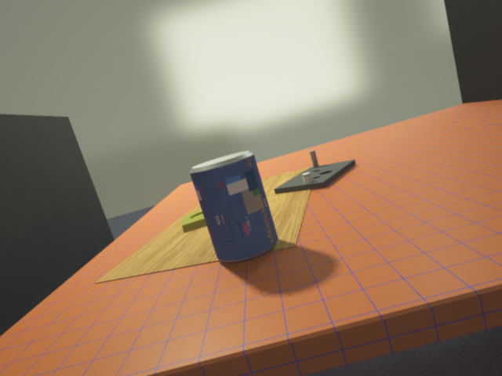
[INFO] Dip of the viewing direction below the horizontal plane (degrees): 10
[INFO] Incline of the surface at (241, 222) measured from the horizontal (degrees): 90
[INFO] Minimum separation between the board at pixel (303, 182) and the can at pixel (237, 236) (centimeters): 20.6
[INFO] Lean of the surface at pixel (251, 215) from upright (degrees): 0
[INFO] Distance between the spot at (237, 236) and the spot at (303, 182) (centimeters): 30.7
